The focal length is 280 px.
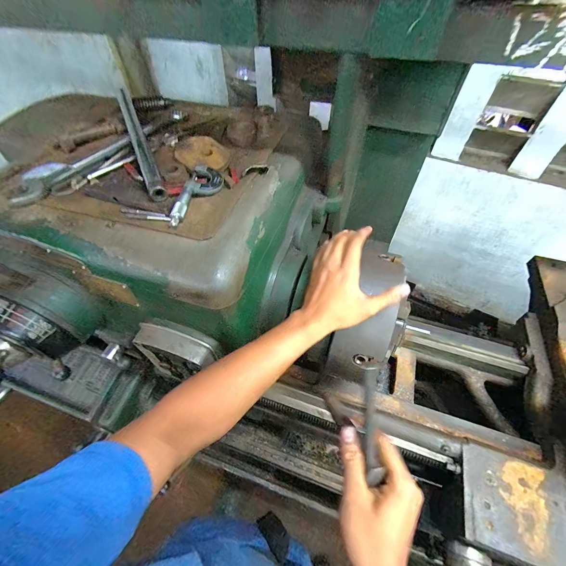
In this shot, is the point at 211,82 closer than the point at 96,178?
No

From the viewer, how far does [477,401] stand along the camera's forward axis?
2.209 ft

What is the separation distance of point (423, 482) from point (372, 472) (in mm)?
503

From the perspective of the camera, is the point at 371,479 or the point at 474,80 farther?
the point at 474,80

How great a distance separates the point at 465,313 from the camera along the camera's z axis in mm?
1736

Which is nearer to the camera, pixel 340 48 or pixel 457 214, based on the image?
pixel 340 48

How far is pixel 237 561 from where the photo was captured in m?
0.306

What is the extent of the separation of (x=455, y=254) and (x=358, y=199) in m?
0.768

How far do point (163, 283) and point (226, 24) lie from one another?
361 mm

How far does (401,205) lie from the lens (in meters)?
1.163

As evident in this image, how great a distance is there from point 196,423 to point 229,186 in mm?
340

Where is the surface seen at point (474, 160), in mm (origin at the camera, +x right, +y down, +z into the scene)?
(825, -529, 1189)

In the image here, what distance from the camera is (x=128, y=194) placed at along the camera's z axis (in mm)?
433

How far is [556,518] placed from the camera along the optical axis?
17.63 inches

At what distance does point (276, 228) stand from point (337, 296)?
0.160 metres

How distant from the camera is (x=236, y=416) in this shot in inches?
14.11

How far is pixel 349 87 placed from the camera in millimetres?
430

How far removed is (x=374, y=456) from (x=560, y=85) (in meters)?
1.341

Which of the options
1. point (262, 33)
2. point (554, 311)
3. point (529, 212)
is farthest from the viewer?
point (529, 212)

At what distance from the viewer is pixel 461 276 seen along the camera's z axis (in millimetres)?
1579

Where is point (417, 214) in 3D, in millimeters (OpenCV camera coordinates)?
(694, -353, 1431)

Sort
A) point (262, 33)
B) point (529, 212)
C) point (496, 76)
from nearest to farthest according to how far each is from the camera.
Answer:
point (262, 33) → point (496, 76) → point (529, 212)

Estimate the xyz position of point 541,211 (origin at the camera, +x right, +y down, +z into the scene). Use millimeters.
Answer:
(1130, -313, 1209)
